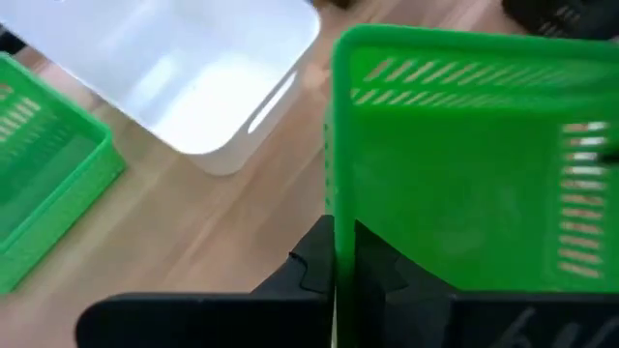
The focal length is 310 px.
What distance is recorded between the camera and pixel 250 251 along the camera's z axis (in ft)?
0.80

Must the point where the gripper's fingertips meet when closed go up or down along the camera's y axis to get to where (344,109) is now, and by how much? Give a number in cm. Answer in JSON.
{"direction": "up", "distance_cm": 3.7}

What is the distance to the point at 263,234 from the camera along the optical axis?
25.0cm

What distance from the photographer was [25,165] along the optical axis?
25.0 cm

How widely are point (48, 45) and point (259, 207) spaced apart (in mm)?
200

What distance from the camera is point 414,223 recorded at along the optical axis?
0.15m

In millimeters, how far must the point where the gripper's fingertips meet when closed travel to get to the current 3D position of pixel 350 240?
29

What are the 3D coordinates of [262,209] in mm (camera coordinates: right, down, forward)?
(-40, 27, 256)

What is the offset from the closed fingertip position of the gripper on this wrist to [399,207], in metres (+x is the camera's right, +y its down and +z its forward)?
(0.032, -0.005, 0.038)

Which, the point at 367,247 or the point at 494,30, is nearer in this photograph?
the point at 367,247

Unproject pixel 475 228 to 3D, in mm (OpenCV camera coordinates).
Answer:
(81, 26, 155)

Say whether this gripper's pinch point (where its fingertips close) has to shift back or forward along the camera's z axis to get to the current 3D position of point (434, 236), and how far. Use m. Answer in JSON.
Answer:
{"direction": "forward", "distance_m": 0.041}

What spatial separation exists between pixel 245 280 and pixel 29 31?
0.789 ft

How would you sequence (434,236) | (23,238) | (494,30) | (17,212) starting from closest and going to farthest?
(434,236), (23,238), (17,212), (494,30)

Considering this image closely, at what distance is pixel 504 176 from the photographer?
6.17 inches

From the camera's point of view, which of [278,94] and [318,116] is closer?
[278,94]

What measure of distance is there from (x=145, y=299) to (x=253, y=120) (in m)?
0.19

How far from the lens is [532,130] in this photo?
6.24 inches

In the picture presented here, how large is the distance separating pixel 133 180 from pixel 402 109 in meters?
0.22

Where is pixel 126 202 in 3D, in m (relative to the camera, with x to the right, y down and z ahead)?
(-0.148, 0.021, 0.249)

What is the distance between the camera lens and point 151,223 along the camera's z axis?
0.804ft

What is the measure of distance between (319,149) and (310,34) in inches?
3.69

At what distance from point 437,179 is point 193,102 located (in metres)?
0.22

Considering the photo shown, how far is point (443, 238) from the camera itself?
15.2 centimetres

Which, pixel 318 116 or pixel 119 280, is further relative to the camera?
pixel 318 116

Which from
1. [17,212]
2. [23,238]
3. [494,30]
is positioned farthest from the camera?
[494,30]

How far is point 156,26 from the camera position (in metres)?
0.30
